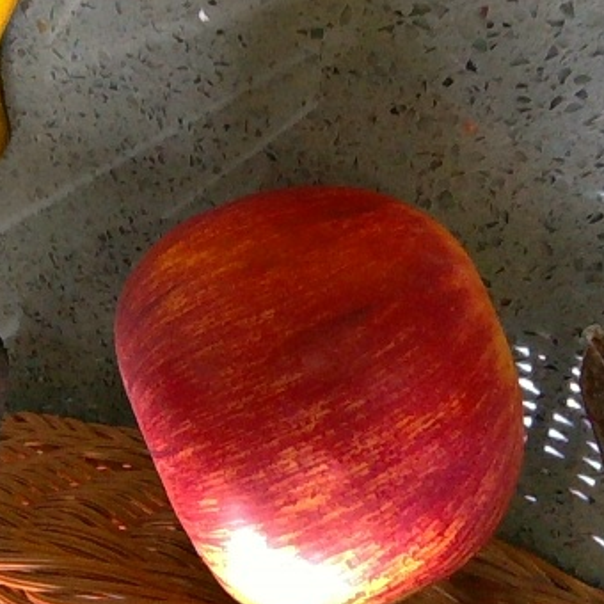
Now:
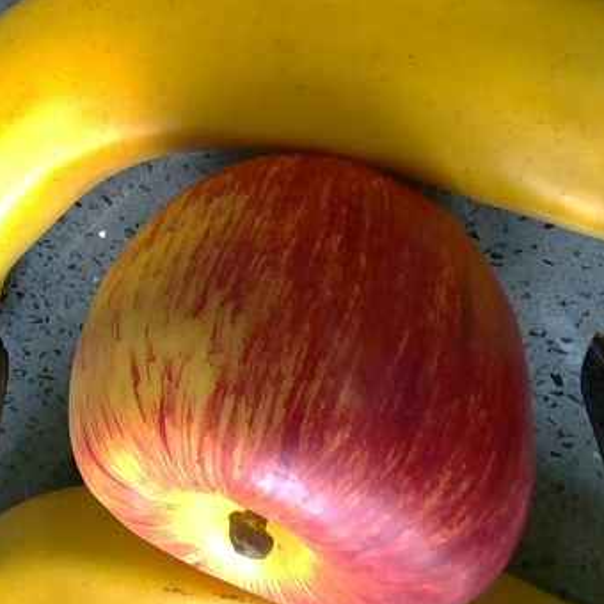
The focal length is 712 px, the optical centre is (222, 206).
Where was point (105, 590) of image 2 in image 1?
out of view
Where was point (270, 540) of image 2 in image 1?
out of view
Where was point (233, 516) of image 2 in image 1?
out of view
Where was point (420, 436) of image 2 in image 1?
moved
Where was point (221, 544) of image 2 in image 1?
out of view
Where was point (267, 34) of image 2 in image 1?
out of view
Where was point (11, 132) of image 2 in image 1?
out of view
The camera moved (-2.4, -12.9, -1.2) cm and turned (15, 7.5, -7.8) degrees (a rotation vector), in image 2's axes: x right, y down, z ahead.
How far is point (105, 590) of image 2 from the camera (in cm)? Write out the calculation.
Same point in image 1: out of view, so can't triangulate
Depth by eye ≈ 14.0 cm
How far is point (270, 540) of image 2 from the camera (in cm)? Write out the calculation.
Same point in image 1: out of view, so can't triangulate
Depth by eye ≈ 10.5 cm
